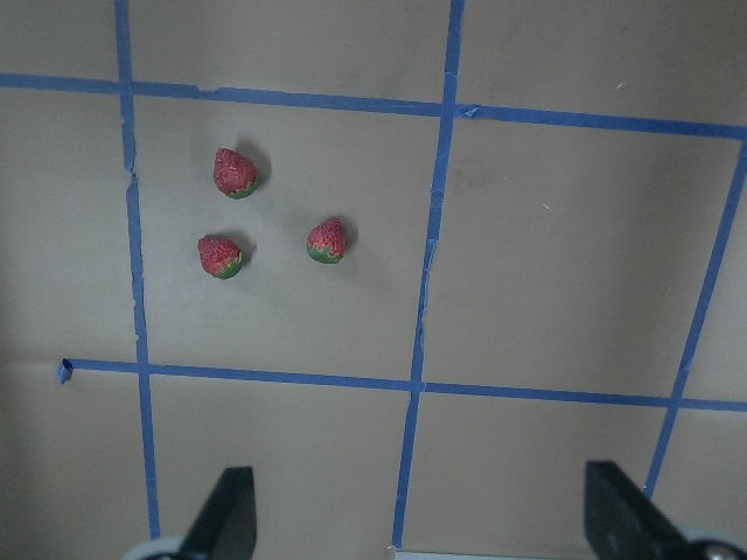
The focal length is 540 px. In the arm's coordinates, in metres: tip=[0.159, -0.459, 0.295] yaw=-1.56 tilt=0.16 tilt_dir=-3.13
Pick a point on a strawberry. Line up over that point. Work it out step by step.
Strawberry: at (325, 244)
Where the gripper would land: (392, 259)
Offset right in the picture ~ -0.051 m
Offset up in the picture ~ 0.021 m
Picture right, in the arm's axes = (cos(yaw), sin(yaw)) = (cos(-1.56), sin(-1.56)) = (0.011, -1.000)
Picture up, in the arm's axes = (-sin(yaw), cos(yaw)) = (1.000, 0.011)
Move = offset right * picture right + offset up * picture up = -0.051 * (0.011, -1.000) + 0.021 * (1.000, 0.011) = (0.020, 0.051) m
Goal = tip + move = (0.159, -0.459) + (0.020, 0.051) = (0.179, -0.408) m
Length of the move = sqrt(0.020**2 + 0.051**2) = 0.055 m
Lined up to begin with (within 0.02 m)? 0.055 >= 0.02, so no
